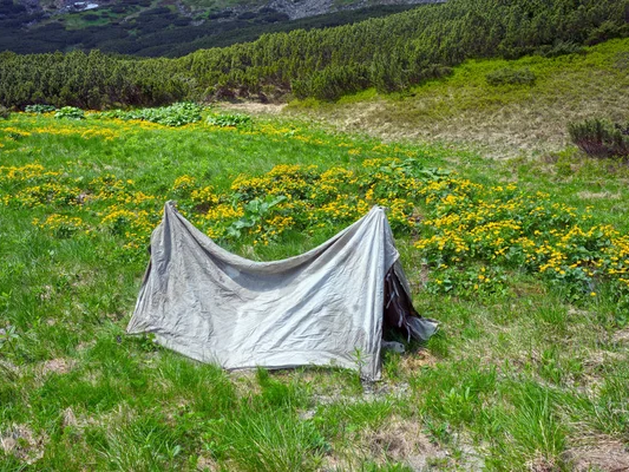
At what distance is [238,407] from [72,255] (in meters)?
5.01

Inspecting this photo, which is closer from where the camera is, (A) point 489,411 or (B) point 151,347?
(A) point 489,411

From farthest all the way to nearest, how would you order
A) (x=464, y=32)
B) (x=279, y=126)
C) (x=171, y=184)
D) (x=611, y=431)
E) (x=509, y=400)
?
(x=464, y=32) → (x=279, y=126) → (x=171, y=184) → (x=509, y=400) → (x=611, y=431)

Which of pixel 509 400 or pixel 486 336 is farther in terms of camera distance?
pixel 486 336

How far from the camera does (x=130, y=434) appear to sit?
357 centimetres

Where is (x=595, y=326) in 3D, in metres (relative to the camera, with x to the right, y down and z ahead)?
(3.16, 1.02, 5.00)

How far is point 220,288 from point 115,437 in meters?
2.18

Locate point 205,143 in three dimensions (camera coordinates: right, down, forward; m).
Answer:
(-4.01, -3.42, 16.29)

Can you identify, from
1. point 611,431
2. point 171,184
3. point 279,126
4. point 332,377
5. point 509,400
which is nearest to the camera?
point 611,431

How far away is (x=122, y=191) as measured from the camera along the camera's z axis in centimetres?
1109

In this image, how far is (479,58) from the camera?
28162 millimetres

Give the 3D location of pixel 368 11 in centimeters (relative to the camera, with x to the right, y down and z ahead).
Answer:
(971, -4023, 7916)

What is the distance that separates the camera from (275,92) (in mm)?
34941

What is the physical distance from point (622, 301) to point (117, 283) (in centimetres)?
690

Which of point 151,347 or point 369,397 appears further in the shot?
point 151,347

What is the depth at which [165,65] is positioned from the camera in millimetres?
41931

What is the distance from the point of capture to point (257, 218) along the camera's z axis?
8794 mm

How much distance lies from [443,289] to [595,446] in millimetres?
3475

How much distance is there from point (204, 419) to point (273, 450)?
896 millimetres

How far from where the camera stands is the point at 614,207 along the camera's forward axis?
11.5 metres

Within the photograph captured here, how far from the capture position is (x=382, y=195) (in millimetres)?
10688

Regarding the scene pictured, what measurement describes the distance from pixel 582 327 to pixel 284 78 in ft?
108

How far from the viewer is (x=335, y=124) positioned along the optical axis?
25.4 meters
